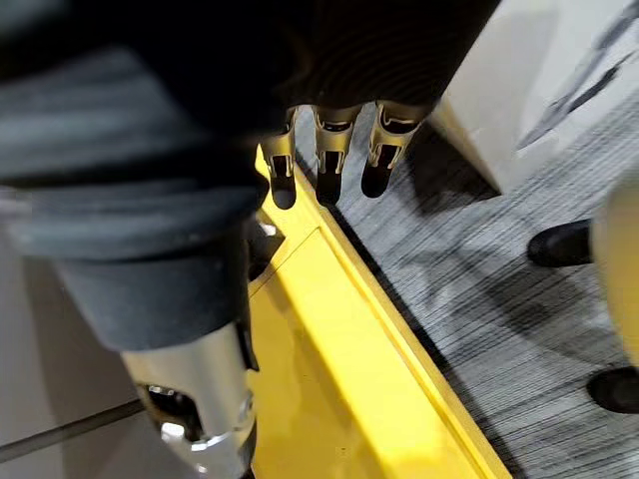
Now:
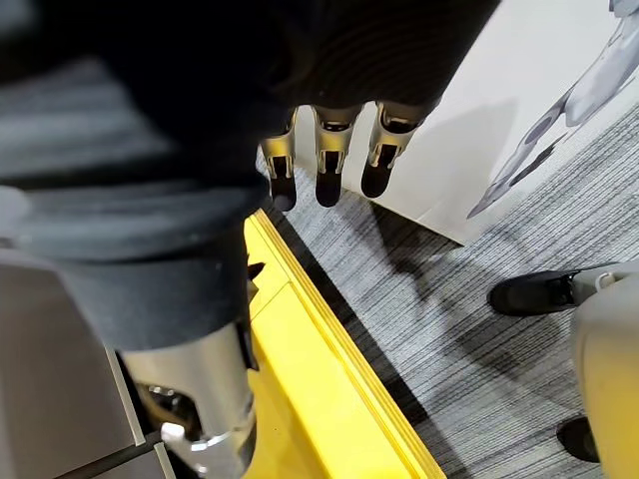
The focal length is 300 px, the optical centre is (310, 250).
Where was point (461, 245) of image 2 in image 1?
[500, 193]
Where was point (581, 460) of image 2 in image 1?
[610, 411]
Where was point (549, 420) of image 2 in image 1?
[579, 371]
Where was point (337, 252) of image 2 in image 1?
[365, 206]
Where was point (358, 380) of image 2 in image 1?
[388, 323]
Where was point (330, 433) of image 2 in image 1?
[357, 373]
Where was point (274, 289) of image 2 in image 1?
[302, 235]
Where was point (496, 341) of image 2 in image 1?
[529, 293]
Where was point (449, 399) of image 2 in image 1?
[474, 351]
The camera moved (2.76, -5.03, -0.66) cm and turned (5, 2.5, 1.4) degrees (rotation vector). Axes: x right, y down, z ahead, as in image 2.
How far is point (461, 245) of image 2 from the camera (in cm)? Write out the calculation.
Match in image 1: (500, 193)
Lens distortion: small
Corrected for the turn = (500, 193) rotated by (-5, -2.5, -1.4) degrees = (479, 217)
Parallax in y = 217 − 245 = -28 px
Pixels from centre = 217 − 250 = -33 px
Depth = (focal length × move down − pixels from centre × move ahead) ÷ parallax = (300 × (-5.03) − (-33) × (-0.66)) ÷ (-28) = (-1509 − 21.78) ÷ (-28) = -1530.78 ÷ (-28) = 54.7 cm
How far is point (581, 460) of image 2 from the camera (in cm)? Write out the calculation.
Match in image 1: (610, 411)
Lens distortion: too large to triangulate
Estimated depth ≈ 46.2 cm
